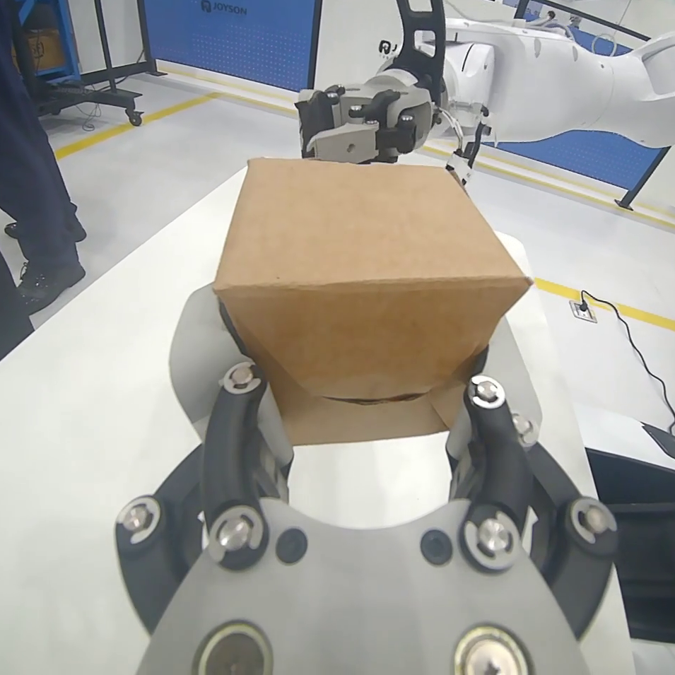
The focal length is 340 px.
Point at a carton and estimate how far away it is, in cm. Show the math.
Location: (361, 268)
Opposite edges: (218, 298), (507, 312)
Size in pixels = √((507 - 218)² + (312 - 298)²) = 289 px
Physical size ≈ 7.5 cm
Depth = focal length · physical size / size in pixels = 340 · 7.5 / 289 = 8.8 cm
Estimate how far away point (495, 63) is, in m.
0.319
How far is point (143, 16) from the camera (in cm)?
267.6
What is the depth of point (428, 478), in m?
0.312
